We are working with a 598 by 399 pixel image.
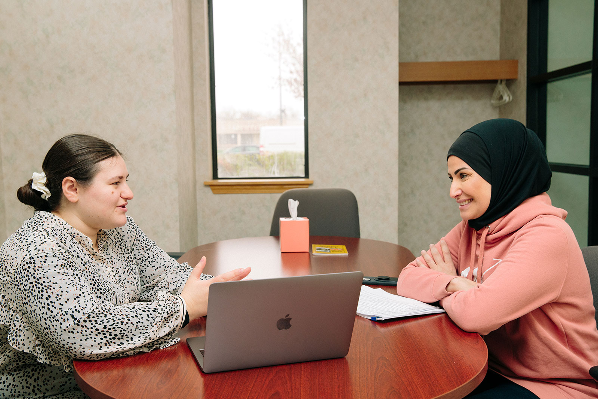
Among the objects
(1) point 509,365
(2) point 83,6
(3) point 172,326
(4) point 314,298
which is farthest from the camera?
(2) point 83,6

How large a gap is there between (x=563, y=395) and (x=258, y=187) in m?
3.04

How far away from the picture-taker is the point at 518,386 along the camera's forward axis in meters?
1.23

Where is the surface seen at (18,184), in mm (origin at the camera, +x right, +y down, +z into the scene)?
(-2089, -111, 3367)

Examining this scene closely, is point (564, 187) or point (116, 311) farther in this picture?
point (564, 187)

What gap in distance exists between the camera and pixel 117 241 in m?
1.46

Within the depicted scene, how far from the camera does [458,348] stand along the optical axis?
107cm

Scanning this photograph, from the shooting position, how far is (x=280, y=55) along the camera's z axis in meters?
4.02

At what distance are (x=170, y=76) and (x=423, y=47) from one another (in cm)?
244

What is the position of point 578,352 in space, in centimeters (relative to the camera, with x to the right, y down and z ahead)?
(77, 42, 124)

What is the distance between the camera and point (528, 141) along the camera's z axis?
1.32 metres

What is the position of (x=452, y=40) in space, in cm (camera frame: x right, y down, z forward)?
(146, -151, 432)

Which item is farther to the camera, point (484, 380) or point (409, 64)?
point (409, 64)

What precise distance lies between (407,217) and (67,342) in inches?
151

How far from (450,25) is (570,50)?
3.97ft

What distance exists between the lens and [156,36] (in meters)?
3.23

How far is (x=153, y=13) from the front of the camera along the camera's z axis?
10.5 feet

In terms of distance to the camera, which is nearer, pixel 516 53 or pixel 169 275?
pixel 169 275

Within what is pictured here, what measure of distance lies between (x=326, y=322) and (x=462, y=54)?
4.05m

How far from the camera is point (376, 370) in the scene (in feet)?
3.15

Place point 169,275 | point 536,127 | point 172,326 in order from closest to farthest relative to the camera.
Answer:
1. point 172,326
2. point 169,275
3. point 536,127

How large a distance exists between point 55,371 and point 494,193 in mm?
1364

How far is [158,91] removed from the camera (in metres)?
3.28
